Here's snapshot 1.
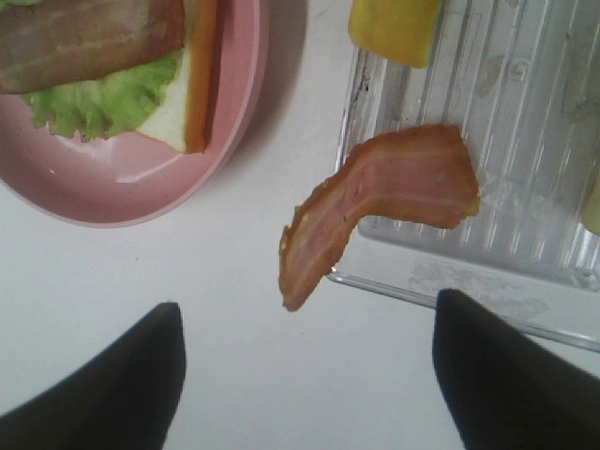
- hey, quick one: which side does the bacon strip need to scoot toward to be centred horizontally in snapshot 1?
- left
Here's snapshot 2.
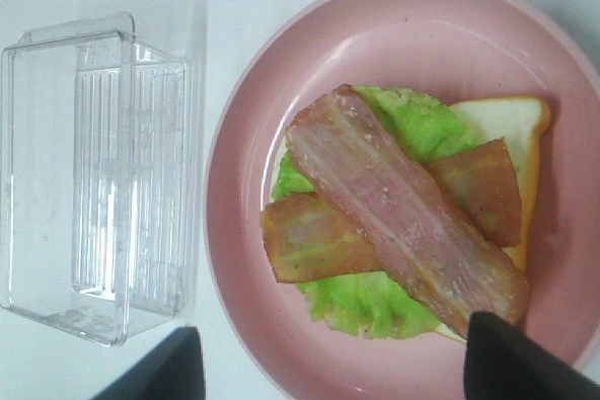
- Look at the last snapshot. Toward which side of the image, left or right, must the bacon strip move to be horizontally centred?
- left
